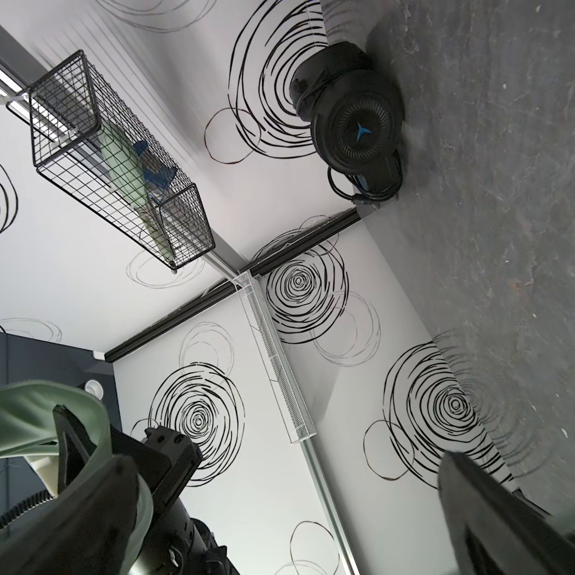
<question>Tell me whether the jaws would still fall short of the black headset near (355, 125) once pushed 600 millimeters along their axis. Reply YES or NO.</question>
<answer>NO</answer>
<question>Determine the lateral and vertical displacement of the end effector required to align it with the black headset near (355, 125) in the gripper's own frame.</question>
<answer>3.1 inches to the right and 3.0 inches up</answer>
